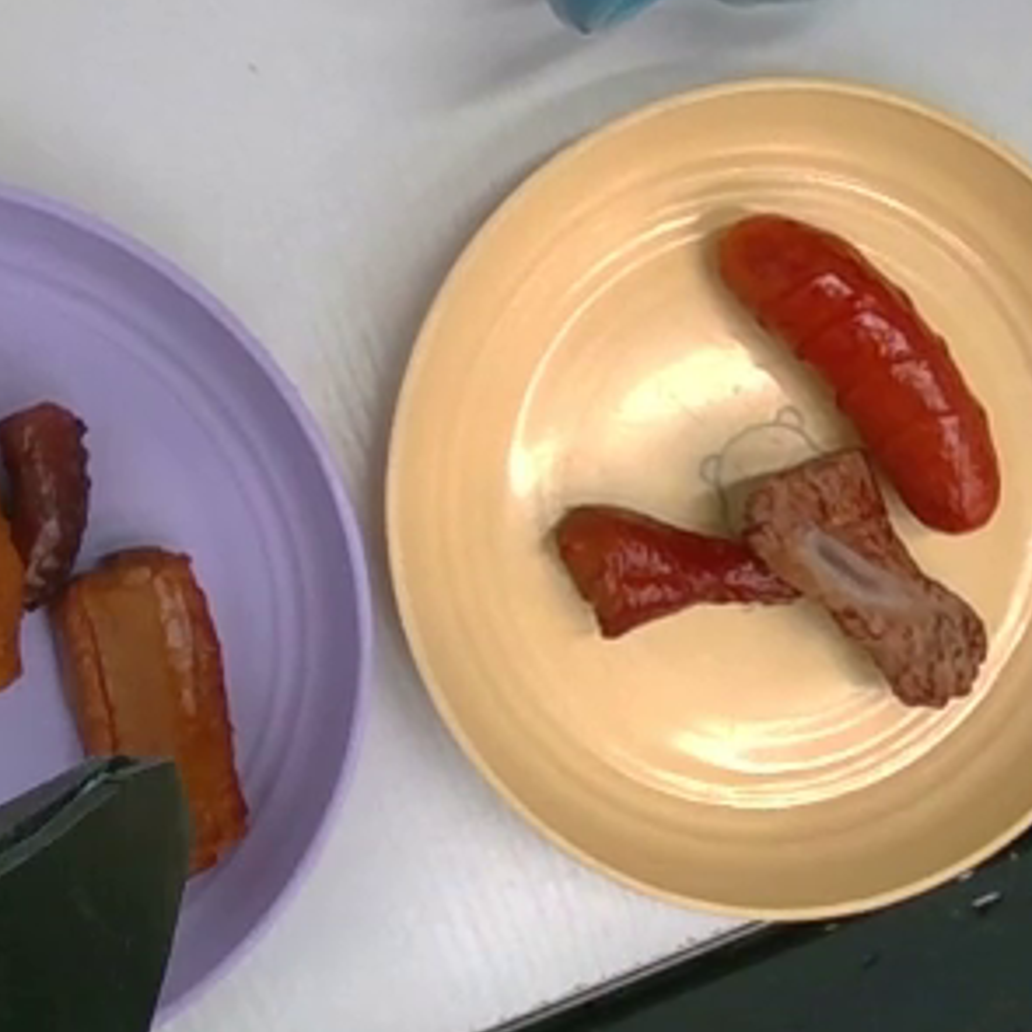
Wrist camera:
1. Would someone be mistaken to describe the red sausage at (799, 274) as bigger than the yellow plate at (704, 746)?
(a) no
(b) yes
b
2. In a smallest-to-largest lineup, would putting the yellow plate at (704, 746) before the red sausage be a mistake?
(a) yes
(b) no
a
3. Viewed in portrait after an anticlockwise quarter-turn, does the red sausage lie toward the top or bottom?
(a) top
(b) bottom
a
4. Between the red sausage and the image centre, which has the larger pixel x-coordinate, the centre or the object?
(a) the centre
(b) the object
b
